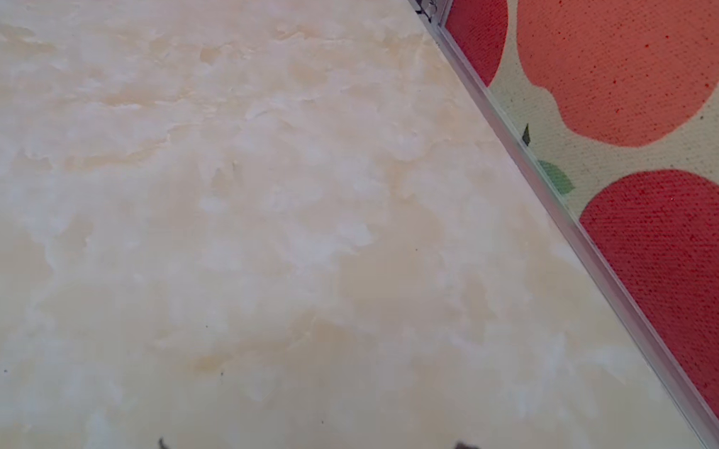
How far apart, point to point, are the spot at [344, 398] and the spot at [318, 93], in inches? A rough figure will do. 8
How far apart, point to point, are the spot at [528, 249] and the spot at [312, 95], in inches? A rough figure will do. 7
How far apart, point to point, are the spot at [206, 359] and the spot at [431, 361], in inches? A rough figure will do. 4
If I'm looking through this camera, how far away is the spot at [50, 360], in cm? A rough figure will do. 19
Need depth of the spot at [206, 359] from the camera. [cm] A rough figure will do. 21
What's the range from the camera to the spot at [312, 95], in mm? 332
